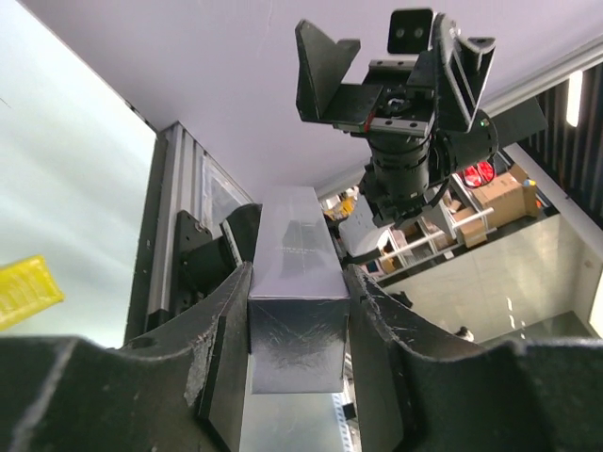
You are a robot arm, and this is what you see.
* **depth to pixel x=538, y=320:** 169.8 inches
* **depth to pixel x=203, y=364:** 2.7 inches
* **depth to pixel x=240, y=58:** 23.5 inches
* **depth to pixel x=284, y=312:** 4.9 inches
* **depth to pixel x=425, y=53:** 12.2 inches
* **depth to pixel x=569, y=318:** 164.5 inches
